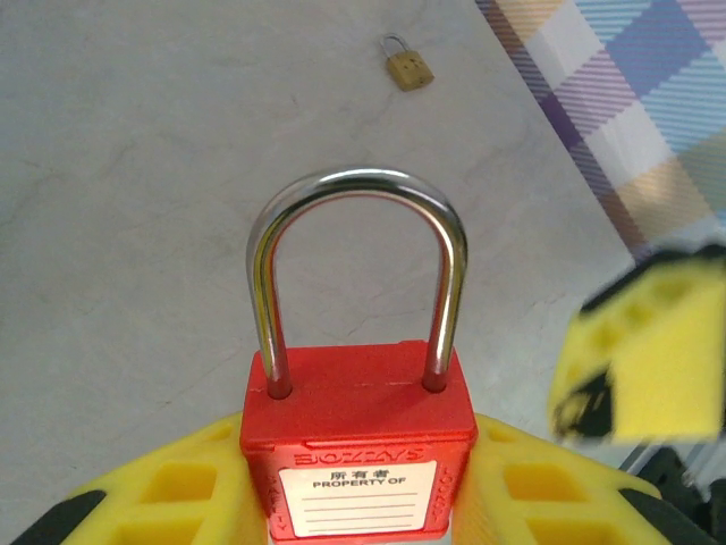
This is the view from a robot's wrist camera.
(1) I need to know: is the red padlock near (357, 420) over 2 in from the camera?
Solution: yes
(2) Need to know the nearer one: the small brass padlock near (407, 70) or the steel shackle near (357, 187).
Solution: the steel shackle
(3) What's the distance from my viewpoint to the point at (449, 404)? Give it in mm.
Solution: about 75 mm
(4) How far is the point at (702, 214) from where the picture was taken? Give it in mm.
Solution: about 571 mm
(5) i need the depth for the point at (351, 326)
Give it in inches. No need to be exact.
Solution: about 15 in
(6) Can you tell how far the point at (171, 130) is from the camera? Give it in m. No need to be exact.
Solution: about 0.37 m
